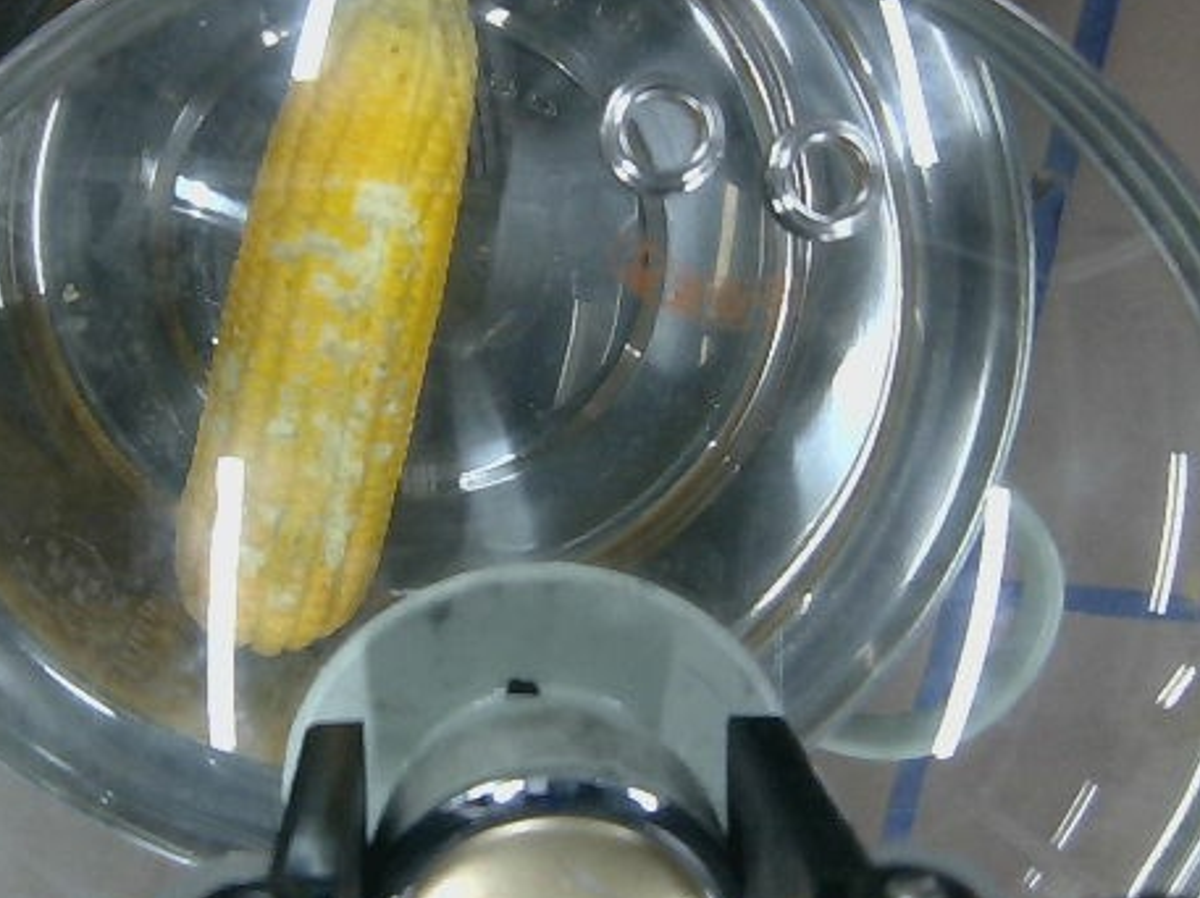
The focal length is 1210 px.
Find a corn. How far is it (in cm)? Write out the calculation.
Position in the image: (334, 295)
Opposite edges: (236, 264), (436, 312)
Size in the image = √((436 - 236)² + (312 - 264)²) = 206 px
True size ≈ 4.4 cm
Distance from the camera = focal length · true size / size in the image = 1210 · 4.4 / 206 = 25.8 cm
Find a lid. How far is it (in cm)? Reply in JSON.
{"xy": [731, 135], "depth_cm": 26.4}
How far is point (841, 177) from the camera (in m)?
0.253
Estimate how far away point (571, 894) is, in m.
0.134
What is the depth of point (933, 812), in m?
0.415
